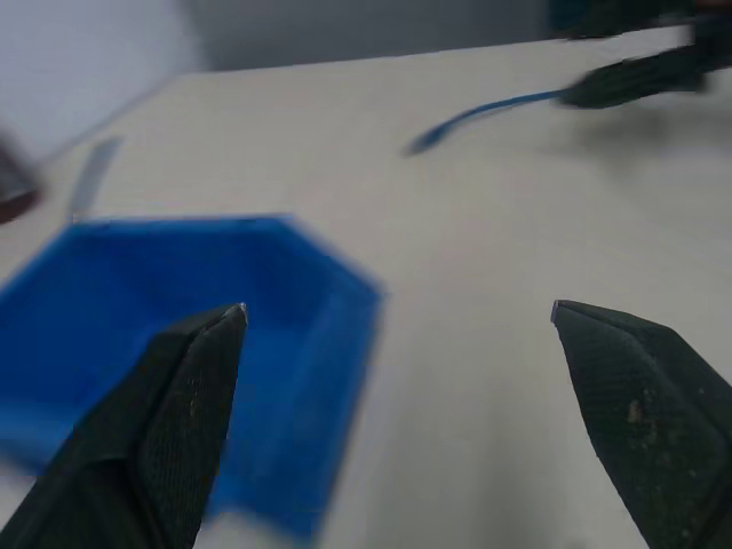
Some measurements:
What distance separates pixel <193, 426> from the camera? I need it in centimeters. roughly 7.1cm
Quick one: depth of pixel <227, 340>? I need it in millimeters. roughly 88mm
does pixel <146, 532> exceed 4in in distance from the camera no
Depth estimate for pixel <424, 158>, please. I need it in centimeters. roughly 43.1cm
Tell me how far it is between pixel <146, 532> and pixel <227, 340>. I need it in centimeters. roughly 3.5cm
